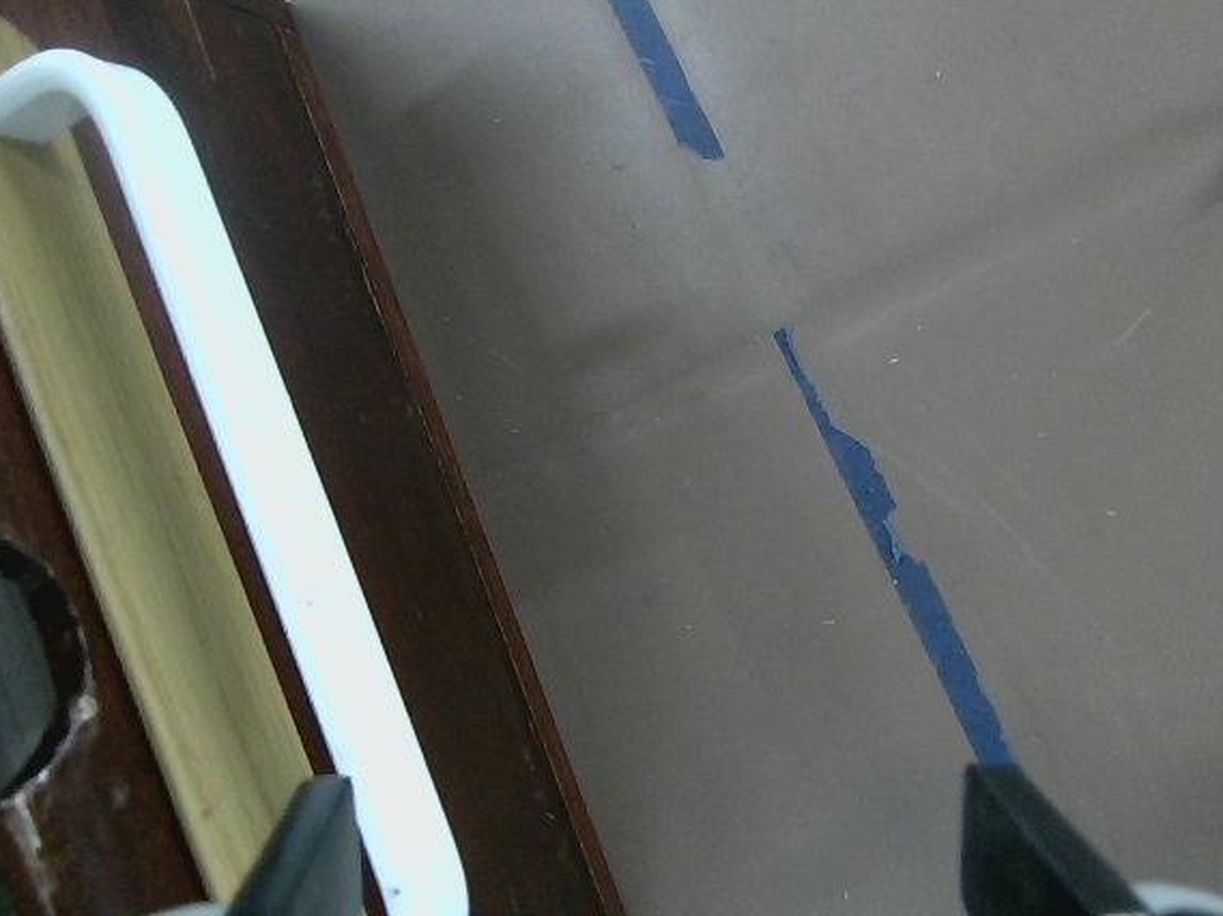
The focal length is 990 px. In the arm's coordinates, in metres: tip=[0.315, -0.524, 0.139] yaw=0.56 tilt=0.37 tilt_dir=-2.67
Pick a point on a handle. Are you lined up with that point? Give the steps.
Handle: pixel (41, 95)
Going straight down, the gripper lands at: (794, 602)
Gap right in the image: about -0.097 m
Gap up in the image: about 0.116 m
Image right, in the arm's axes = (cos(yaw), sin(yaw)) = (cos(0.56), sin(0.56)) = (0.847, 0.531)
Image up, in the arm's axes = (-sin(yaw), cos(yaw)) = (-0.531, 0.847)
Move = gap right * image right + gap up * image up = -0.097 * (0.847, 0.531) + 0.116 * (-0.531, 0.847) = (-0.144, 0.047) m
New position = tip + move = (0.315, -0.524) + (-0.144, 0.047) = (0.171, -0.477) m
Length of the move = sqrt((-0.144)^2 + 0.047^2) = 0.151 m
Lined up (within 0.02 m)? 0.151 >= 0.02, so no
